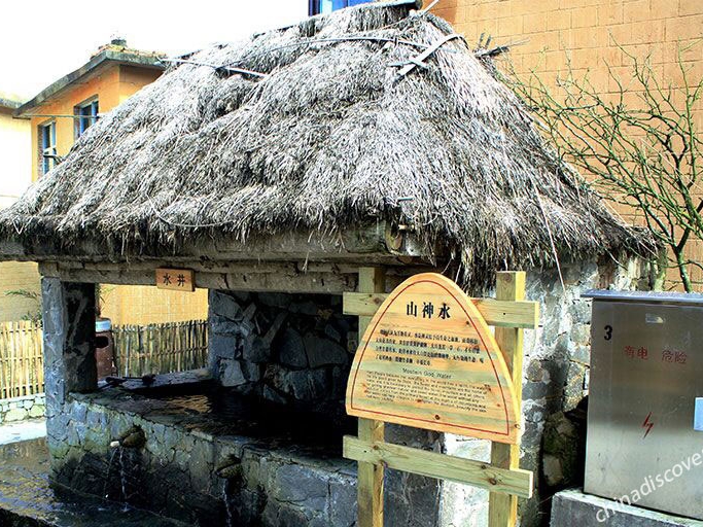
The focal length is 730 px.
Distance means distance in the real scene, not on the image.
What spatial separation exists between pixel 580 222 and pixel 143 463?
164 inches

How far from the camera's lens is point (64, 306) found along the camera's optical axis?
7.02 m

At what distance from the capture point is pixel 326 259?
4.52m

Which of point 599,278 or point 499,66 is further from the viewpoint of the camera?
point 499,66

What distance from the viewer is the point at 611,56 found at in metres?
6.15

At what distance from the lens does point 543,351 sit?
15.8ft

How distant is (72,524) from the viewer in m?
6.01

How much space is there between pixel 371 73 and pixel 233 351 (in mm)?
4300

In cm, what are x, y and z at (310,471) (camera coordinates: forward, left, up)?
(496, 28, -142)

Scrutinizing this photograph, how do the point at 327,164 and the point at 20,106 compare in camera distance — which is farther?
the point at 20,106

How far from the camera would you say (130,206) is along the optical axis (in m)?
5.33

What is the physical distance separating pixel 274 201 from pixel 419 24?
6.74 ft

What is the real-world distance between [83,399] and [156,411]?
93 centimetres

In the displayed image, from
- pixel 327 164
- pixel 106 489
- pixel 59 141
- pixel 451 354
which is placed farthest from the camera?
pixel 59 141

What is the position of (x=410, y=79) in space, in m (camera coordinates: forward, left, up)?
(4.88, -0.39, 1.24)

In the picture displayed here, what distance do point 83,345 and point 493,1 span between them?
5.12m

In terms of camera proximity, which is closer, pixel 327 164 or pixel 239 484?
pixel 327 164

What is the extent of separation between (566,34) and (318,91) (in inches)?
101

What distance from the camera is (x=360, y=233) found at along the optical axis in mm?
3844

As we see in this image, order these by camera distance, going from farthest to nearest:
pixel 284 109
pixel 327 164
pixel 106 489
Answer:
pixel 106 489 → pixel 284 109 → pixel 327 164

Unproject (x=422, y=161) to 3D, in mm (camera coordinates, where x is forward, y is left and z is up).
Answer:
(4204, -411, 593)

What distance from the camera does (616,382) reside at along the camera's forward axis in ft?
14.3

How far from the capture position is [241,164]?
496 centimetres
